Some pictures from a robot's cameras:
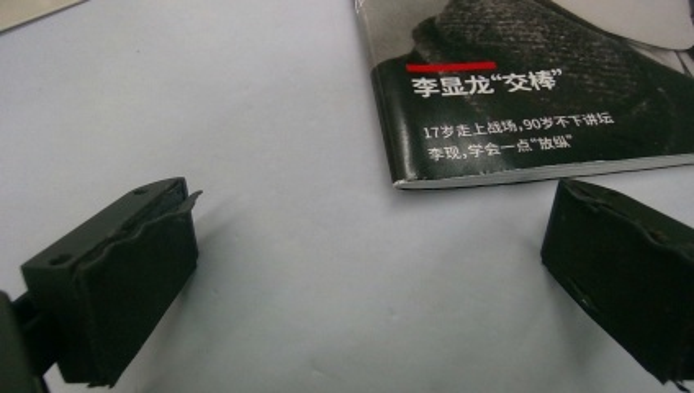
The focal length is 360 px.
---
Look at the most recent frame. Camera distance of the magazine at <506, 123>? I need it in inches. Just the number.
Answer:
4.1
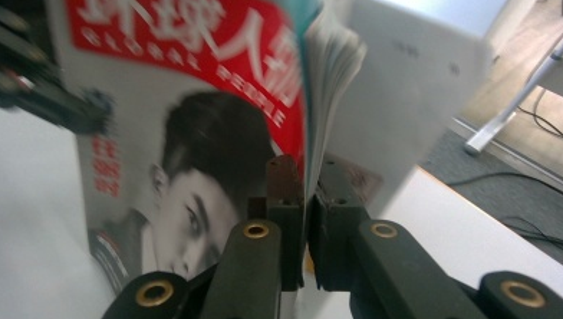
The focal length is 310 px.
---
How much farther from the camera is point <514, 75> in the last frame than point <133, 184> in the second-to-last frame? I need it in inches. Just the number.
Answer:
80.5
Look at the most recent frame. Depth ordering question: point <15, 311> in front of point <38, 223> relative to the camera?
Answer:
yes
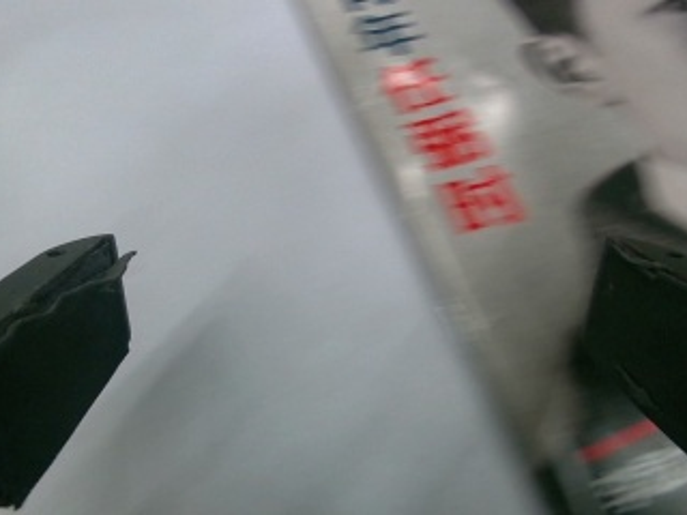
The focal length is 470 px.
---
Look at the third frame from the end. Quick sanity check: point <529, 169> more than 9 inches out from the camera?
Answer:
no
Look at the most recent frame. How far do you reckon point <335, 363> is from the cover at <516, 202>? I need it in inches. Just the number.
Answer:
2.5
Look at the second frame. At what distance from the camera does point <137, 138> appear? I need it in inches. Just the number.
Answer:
6.5
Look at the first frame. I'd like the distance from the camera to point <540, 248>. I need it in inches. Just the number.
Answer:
3.8
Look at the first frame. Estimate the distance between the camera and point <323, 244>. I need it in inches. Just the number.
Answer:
3.8
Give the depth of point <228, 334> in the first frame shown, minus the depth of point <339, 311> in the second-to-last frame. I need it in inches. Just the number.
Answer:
-8.0
